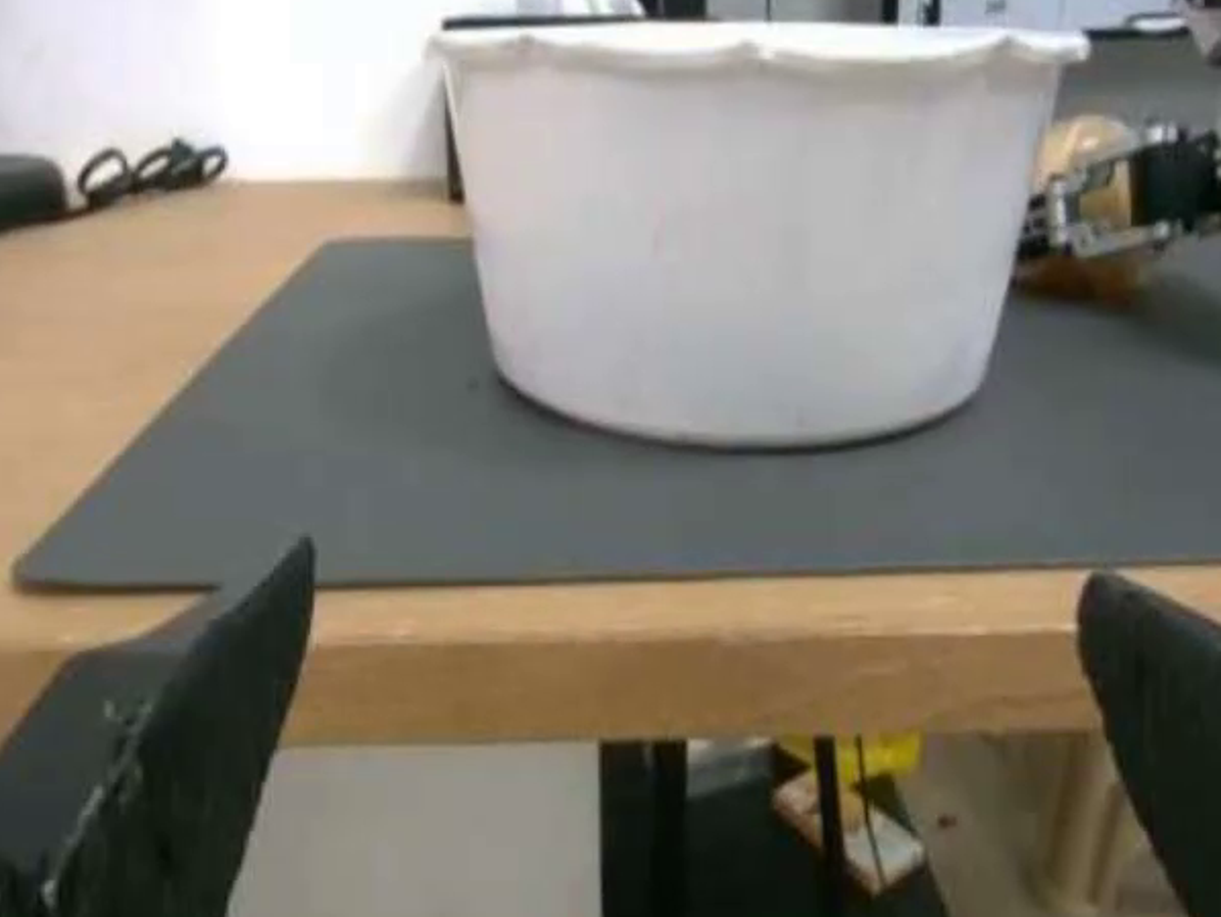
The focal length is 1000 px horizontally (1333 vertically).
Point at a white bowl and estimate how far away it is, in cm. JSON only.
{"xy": [750, 227], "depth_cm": 30.3}
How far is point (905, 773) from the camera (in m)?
1.614
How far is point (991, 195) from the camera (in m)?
0.322
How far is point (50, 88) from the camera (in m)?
0.826
